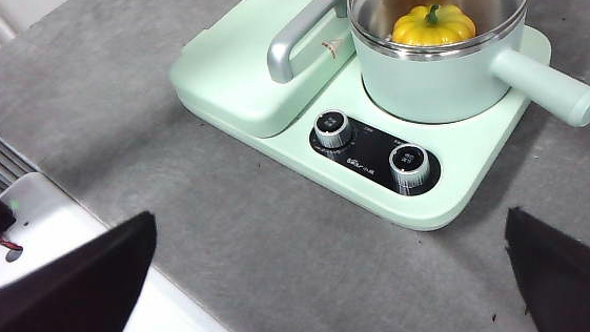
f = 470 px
To get my fingers lined up with the pumpkin at (x=434, y=25), which way and how far do I move sideways? 3.9 in to the right
how far do the fingers have to go forward to get to the pumpkin at (x=434, y=25) around 13.7 in
